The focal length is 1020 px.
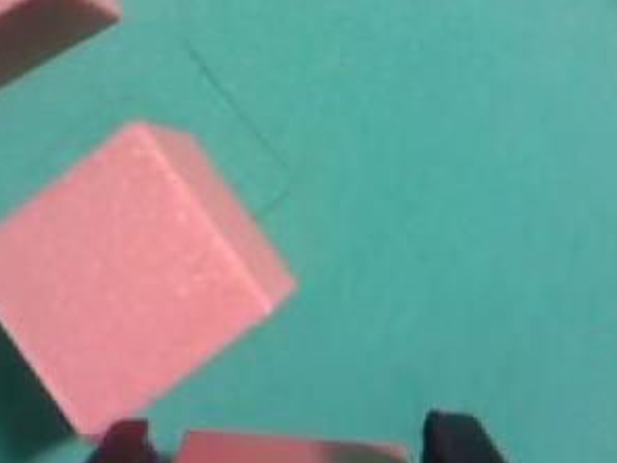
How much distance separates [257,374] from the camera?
0.509 ft

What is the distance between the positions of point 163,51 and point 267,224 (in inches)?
1.21

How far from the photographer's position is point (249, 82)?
0.153 meters

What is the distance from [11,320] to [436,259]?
6.1cm

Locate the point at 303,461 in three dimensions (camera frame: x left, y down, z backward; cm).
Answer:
(0.1, 2.8, -12.7)

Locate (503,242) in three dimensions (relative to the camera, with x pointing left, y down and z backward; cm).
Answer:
(-2.9, 0.2, -15.1)

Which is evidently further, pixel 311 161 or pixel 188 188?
pixel 311 161

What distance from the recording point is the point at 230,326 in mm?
125

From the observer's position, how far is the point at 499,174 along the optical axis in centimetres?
15.1

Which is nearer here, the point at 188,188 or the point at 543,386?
the point at 188,188

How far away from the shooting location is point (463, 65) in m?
0.150

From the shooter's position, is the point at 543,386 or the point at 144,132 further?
the point at 543,386

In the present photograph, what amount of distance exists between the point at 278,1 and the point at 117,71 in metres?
0.027

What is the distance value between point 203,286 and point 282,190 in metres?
0.032

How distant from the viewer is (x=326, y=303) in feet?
0.505

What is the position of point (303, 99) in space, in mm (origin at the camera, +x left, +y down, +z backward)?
(1, -20, -152)

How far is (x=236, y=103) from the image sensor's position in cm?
15.3

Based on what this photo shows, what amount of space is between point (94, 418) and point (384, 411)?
4.6 cm

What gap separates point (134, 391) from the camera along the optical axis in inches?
4.99

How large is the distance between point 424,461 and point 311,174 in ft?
0.178

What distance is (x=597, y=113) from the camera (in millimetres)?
149
